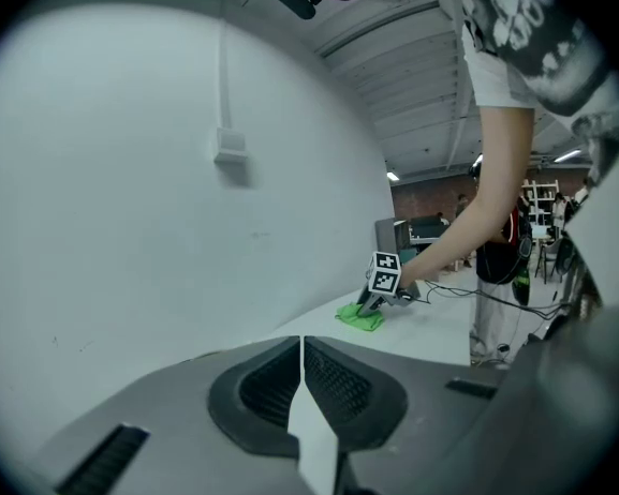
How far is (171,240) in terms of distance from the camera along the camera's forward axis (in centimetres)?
29.6

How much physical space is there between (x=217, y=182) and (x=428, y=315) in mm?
733

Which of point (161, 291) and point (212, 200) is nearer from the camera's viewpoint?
point (161, 291)

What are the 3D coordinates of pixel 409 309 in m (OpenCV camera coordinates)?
(0.341, 0.206, 0.485)

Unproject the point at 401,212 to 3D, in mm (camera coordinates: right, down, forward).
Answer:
(3080, -1172, 5013)

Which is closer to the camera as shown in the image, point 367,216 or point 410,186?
point 367,216

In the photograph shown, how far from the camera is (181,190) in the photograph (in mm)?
316

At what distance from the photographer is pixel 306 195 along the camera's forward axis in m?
0.656

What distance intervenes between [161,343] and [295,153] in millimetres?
772

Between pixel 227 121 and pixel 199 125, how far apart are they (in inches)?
3.82

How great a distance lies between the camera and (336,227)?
818 millimetres

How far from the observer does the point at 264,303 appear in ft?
1.562

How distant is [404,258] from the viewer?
4.512 ft

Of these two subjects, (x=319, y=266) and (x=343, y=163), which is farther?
(x=343, y=163)

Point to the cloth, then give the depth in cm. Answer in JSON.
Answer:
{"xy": [358, 320], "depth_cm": 45.7}

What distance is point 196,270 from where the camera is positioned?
1.105 ft

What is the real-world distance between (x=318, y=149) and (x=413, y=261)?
68.6 cm

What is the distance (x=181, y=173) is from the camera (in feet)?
1.029
